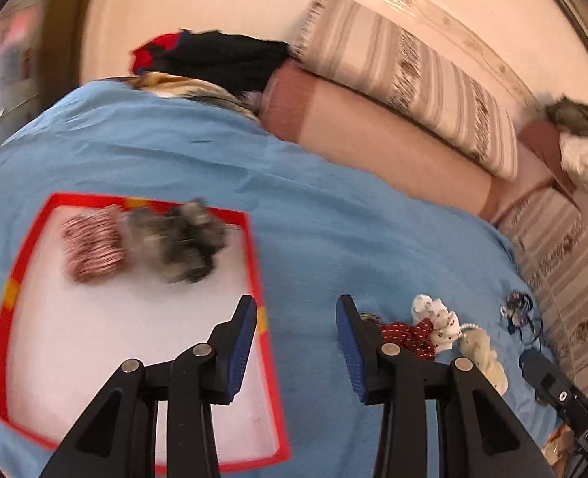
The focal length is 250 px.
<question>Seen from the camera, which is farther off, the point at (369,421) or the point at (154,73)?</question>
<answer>The point at (154,73)</answer>
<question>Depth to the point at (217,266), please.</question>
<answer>26 cm</answer>
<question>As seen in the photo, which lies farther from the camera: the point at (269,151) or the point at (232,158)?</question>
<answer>The point at (269,151)</answer>
